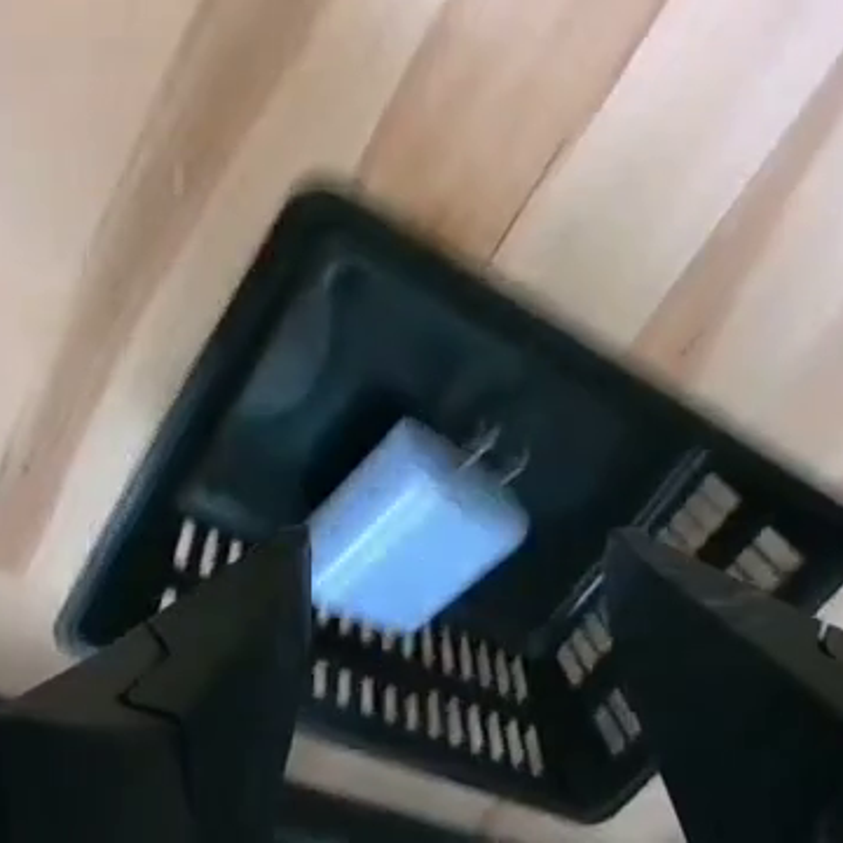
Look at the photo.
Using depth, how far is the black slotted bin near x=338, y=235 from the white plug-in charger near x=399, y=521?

about 6.8 cm

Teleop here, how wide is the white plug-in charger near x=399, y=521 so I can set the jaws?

about 5.3 cm

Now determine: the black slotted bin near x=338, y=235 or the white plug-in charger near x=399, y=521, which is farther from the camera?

the white plug-in charger

